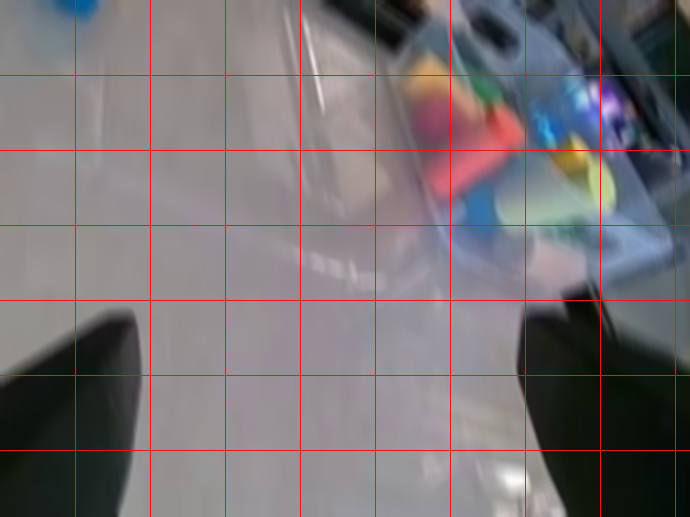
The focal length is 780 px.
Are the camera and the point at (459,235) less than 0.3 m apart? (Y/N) N.
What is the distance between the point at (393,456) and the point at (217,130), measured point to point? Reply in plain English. The Euclidean distance from the point at (393,456) to the point at (217,130) measures 0.170 m.
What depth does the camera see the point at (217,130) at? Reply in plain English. The point at (217,130) sits 0.370 m from the camera.
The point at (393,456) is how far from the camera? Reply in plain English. The picture puts the point at (393,456) at a depth of 0.335 m.
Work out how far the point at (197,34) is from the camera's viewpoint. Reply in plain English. The distance between the lens and the point at (197,34) is 0.405 m.
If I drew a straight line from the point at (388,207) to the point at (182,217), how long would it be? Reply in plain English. The straight-line distance between the point at (388,207) and the point at (182,217) is 0.165 m.
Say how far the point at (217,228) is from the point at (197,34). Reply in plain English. The real-world distance between the point at (217,228) and the point at (197,34) is approximately 0.132 m.
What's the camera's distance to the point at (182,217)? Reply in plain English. The camera is separated from the point at (182,217) by 0.319 m.
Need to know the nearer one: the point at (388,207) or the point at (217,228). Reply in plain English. Looking at the point at (388,207) and the point at (217,228), what sits nearer the lens is the point at (217,228).
